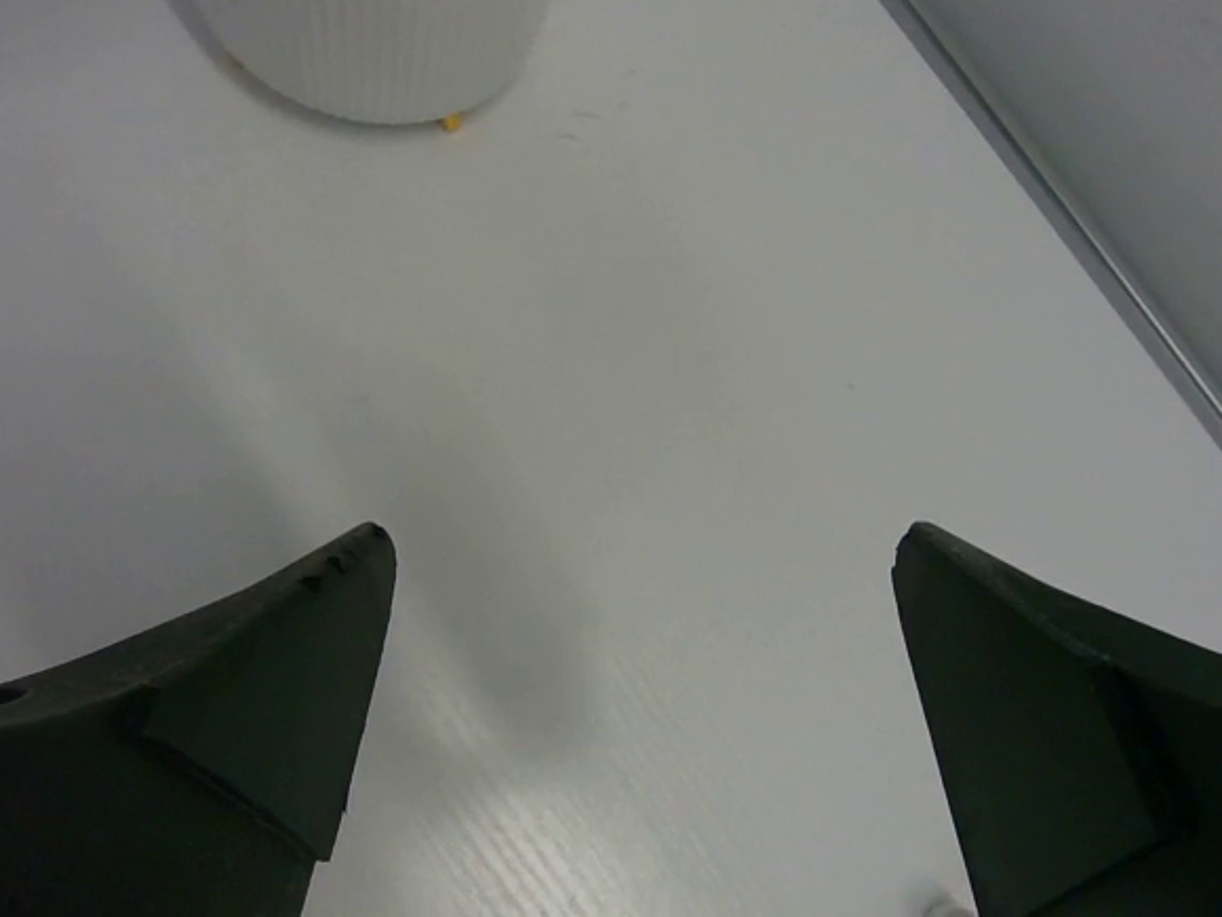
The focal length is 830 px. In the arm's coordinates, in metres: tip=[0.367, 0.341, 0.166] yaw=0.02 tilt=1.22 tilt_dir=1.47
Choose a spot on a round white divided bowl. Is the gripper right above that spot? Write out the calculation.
Round white divided bowl: at (371, 11)
Spot straight below the gripper: (502, 642)
Offset right in the picture ~ -0.067 m
Offset up in the picture ~ 0.198 m
Picture right, in the arm's axes = (cos(yaw), sin(yaw)) = (cos(0.02), sin(0.02)) = (1.000, 0.020)
Picture up, in the arm's axes = (-sin(yaw), cos(yaw)) = (-0.020, 1.000)
Move = offset right * picture right + offset up * picture up = -0.067 * (1.000, 0.020) + 0.198 * (-0.020, 1.000) = (-0.071, 0.197) m
New position = tip + move = (0.367, 0.341) + (-0.071, 0.197) = (0.296, 0.538) m
Distance to move = sqrt((-0.071)**2 + 0.197**2) = 0.209 m
Lined up (within 0.02 m)? 0.209 >= 0.02, so no
